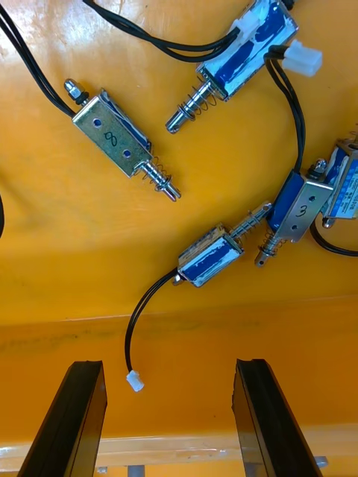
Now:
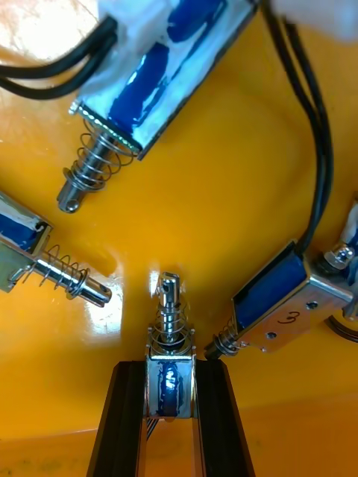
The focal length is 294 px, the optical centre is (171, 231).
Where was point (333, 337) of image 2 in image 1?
[315, 247]
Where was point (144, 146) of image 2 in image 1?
[229, 94]
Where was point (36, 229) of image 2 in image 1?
[147, 143]
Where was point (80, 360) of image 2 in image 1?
[143, 250]
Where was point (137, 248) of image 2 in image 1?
[201, 165]
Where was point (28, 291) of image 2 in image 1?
[123, 191]
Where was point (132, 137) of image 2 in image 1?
[224, 88]
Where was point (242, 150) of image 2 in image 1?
[275, 107]
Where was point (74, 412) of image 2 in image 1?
[127, 297]
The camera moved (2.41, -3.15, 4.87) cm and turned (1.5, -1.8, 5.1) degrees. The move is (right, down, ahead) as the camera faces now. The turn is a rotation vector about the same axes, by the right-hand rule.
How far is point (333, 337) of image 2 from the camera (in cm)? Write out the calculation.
Same point in image 1: (315, 247)
Lens distortion: small
Corrected for the turn = (315, 247) rotated by (-1.5, 1.8, -5.1) degrees = (328, 242)
Disparity in y = 242 − 337 = -95 px
Pixels from centre = 242 − 231 = 11 px
Depth = (focal length × move down − pixels from centre × move ahead) / disparity = (294 × (-3.15) − 11 × 4.87) / (-95) = (-926.1 − 53.57) / (-95) = -979.67 / (-95) = 10.3 cm
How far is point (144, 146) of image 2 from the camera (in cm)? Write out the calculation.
Same point in image 1: (229, 94)
Lens distortion: small
Corrected for the turn = (229, 94) rotated by (-1.5, 1.8, -5.1) degrees = (226, 97)
Disparity in x = 226 − 144 = 82 px
Pixels from centre = 226 − 171 = 55 px
Depth = (focal length × move right − pixels from centre × move ahead) / disparity = (294 × 2.41 − 55 × 4.87) / 82 = (708.54 − 267.85) / 82 = 440.69 / 82 = 5.4 cm
